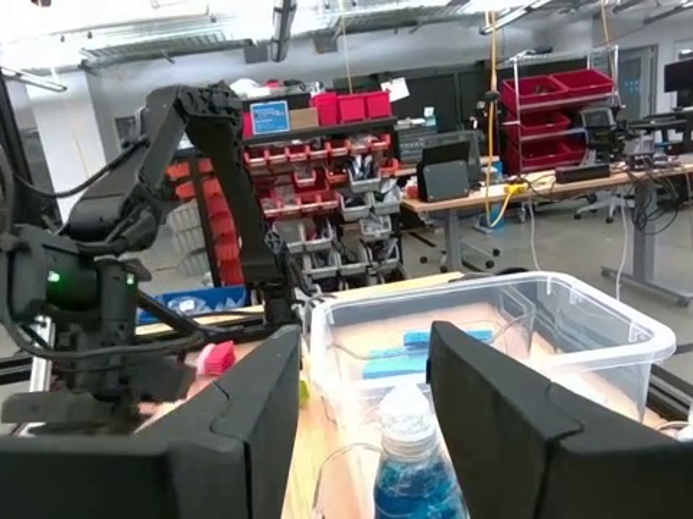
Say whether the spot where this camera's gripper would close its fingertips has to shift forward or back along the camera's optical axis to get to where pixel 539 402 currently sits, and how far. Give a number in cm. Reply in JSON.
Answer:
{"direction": "back", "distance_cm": 4.1}

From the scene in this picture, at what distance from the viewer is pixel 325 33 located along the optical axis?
16.171 feet

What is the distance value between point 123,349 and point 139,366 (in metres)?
0.03

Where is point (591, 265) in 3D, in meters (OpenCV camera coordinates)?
(1.676, 0.046, 3.317)

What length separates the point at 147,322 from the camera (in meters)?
0.88

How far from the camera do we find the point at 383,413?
0.26 meters

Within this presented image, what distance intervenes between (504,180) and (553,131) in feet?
4.43

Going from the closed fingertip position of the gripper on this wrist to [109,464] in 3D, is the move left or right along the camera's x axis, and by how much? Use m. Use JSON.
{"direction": "left", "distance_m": 0.021}

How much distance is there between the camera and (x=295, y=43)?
4.94 metres

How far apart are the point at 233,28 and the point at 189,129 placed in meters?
4.71

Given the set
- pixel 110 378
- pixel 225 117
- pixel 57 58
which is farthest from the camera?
pixel 57 58

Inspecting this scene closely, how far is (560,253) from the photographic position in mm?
3670

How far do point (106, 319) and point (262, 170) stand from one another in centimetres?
206.4

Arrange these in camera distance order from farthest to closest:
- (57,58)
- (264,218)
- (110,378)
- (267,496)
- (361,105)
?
(57,58), (361,105), (264,218), (110,378), (267,496)

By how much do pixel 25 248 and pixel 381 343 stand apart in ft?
1.12

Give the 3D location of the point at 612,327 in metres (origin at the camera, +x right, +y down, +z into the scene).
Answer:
(0.217, 0.056, 0.394)

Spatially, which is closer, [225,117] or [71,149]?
[225,117]

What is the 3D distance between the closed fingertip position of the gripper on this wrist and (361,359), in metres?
0.39

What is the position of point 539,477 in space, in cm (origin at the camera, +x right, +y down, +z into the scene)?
(2.5, 2.9, 6.3)

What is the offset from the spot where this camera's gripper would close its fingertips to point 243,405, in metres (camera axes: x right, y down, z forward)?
(-0.018, 0.002, -0.044)

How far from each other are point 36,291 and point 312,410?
33.9 centimetres

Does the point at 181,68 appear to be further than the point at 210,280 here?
Yes

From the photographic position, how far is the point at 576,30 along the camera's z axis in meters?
4.90

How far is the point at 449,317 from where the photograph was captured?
50.5 centimetres

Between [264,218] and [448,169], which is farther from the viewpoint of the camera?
[448,169]

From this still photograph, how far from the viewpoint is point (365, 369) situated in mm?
477

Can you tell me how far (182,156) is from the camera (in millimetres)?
2666
